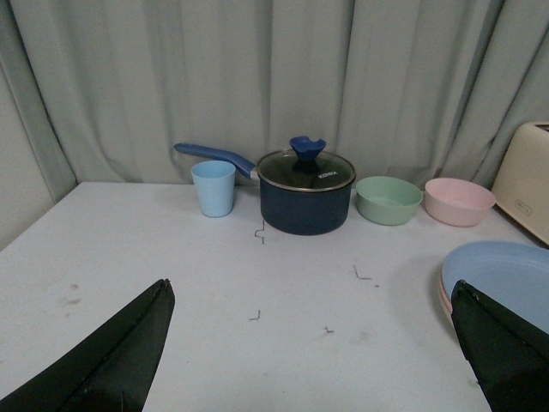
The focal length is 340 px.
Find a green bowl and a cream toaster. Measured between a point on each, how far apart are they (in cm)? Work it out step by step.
Green bowl: at (395, 209), depth ≈ 58.4 cm
Cream toaster: at (521, 184), depth ≈ 59.7 cm
Gap in the image plane ≈ 23.1 cm
Depth gap = 59.7 - 58.4 = 1.3 cm
Total distance = √(gap in the image plane² + depth gap²) = √(23.1² + 1.3²) = 23.1 cm
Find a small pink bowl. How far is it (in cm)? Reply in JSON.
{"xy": [461, 197], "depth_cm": 66.7}
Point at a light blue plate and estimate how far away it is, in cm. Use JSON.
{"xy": [509, 270], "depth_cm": 48.7}
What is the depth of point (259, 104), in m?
0.605
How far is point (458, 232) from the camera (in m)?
0.594
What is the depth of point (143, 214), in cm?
62.7
